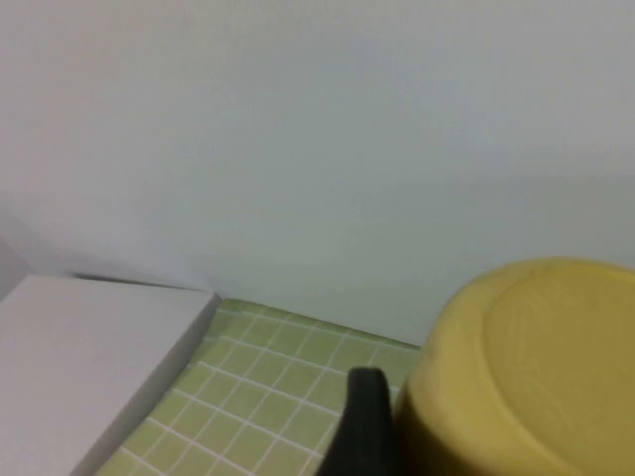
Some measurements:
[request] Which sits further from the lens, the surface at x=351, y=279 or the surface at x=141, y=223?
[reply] Measured from the camera, the farther of the surface at x=141, y=223 and the surface at x=351, y=279 is the surface at x=141, y=223.
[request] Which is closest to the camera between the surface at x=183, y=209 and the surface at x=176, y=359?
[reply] Of the surface at x=183, y=209 and the surface at x=176, y=359, the shallower in depth is the surface at x=183, y=209.
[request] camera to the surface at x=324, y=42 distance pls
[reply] The depth of the surface at x=324, y=42 is 0.314 m.
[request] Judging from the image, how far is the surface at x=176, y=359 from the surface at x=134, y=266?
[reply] Between the surface at x=176, y=359 and the surface at x=134, y=266, the distance is 0.126 m.
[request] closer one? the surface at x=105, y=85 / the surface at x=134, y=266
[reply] Between the surface at x=105, y=85 and the surface at x=134, y=266, the lens is nearest to the surface at x=105, y=85.
